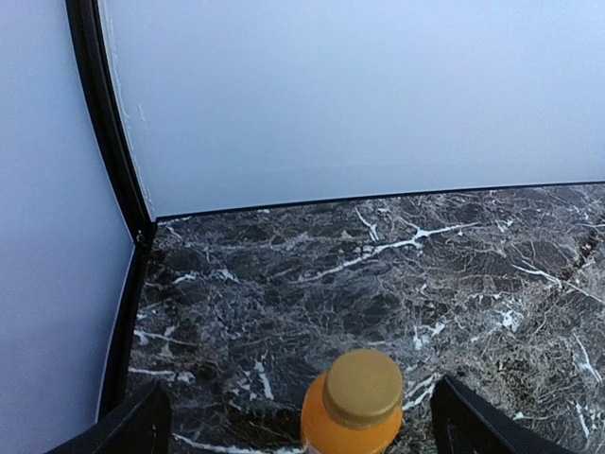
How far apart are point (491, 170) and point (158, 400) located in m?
0.602

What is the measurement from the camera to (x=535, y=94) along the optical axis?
0.421m

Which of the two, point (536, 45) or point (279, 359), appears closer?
point (279, 359)

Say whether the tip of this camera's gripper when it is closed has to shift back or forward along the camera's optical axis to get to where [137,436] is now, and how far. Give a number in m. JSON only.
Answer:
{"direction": "back", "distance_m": 0.023}

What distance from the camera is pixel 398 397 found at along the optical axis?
0.137 m

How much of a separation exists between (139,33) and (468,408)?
43.5 cm

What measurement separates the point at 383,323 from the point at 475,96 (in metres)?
0.369

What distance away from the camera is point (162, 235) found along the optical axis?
0.412m

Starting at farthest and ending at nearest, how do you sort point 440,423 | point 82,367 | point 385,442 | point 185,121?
point 185,121 → point 82,367 → point 385,442 → point 440,423

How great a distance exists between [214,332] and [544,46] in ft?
2.108

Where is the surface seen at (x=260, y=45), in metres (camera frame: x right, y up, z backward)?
(-0.041, 0.218, -0.346)

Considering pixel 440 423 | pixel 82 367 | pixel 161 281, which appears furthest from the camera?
pixel 161 281

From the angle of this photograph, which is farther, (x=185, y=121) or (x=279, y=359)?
(x=185, y=121)

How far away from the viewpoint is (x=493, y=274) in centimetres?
34.7

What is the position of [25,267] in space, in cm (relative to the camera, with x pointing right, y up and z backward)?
(-21.3, -3.1, -19.3)

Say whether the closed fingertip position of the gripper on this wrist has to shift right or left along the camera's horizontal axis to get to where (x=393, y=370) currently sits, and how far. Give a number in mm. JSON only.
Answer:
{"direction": "right", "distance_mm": 48}

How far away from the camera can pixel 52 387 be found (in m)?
0.191

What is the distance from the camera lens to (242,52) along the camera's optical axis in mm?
348

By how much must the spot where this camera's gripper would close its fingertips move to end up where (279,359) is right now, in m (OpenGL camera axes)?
(-0.016, -0.065, -0.185)

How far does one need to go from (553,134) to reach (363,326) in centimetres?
54.8

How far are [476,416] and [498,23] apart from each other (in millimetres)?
516

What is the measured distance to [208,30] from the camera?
32.4 centimetres

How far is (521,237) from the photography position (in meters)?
0.396

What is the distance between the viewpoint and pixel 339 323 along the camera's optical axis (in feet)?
1.010

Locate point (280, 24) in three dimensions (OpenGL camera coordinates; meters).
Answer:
(-0.017, 0.242, -0.333)

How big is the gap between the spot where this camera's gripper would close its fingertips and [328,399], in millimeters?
59

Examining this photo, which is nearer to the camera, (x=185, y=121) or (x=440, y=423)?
(x=440, y=423)
